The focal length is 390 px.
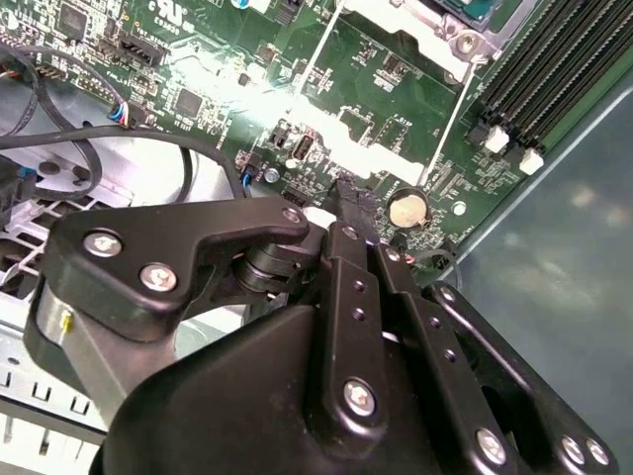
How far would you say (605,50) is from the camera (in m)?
0.162

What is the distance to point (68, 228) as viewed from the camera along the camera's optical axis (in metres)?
0.071

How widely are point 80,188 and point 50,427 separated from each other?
0.131m

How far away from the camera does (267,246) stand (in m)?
0.111

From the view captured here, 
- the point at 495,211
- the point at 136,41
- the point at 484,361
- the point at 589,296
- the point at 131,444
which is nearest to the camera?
the point at 131,444

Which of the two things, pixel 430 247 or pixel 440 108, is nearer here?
pixel 440 108

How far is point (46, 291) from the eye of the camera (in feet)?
0.234

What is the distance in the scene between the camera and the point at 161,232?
0.082m

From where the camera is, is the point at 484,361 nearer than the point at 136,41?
Yes

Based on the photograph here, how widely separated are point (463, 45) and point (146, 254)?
0.498 feet

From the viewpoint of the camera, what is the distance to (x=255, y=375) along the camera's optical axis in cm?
6.6

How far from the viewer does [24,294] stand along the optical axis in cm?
16.9

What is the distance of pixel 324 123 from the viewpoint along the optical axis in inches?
5.81

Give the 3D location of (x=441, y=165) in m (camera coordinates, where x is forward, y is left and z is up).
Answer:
(0.198, -0.064, 0.035)

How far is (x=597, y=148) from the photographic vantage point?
0.166 meters

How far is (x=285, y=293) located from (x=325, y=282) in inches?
0.94

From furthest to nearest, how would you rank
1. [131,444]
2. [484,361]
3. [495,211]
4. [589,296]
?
[495,211], [589,296], [484,361], [131,444]

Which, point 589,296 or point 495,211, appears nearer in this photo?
point 589,296

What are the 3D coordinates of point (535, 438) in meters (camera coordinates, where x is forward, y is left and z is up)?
(0.082, -0.047, -0.043)

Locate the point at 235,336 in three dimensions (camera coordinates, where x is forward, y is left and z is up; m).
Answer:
(0.073, 0.015, -0.019)

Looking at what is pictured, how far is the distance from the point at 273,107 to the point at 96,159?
95mm

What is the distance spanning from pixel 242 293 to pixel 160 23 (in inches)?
5.31

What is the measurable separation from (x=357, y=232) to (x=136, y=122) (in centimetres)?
13.6
